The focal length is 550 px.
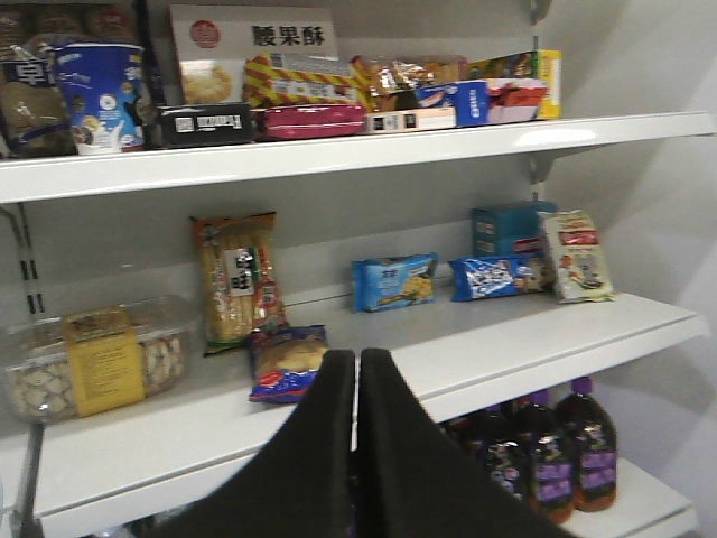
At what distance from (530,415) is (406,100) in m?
0.514

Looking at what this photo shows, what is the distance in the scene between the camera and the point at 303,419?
0.284ft

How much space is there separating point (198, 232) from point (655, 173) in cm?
83.9

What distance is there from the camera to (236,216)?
0.866 metres

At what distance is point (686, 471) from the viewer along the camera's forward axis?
112.2cm

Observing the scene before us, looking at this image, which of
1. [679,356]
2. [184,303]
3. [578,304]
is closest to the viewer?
[184,303]

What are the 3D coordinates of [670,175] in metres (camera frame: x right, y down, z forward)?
(0.580, -0.144, 1.024)

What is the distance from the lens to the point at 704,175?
968mm

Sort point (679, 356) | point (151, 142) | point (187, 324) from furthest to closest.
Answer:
point (679, 356) → point (187, 324) → point (151, 142)

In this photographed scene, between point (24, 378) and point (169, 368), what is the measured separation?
0.155 meters

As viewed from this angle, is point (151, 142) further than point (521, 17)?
No

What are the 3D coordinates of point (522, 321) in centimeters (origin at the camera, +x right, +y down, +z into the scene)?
(25.7, 10.4, 85.3)

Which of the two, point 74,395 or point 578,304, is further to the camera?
point 578,304

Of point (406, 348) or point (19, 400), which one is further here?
point (406, 348)

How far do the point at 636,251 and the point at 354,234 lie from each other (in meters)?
0.590

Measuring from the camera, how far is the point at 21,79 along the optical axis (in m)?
0.648

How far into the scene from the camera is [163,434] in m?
0.601

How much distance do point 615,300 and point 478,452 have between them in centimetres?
34.1

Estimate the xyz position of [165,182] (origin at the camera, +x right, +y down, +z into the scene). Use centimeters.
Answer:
(-16.2, -6.1, 47.4)

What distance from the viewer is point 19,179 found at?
0.430 metres

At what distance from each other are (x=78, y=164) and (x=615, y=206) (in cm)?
103.0

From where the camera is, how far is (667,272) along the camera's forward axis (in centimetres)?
107.3

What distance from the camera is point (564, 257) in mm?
922
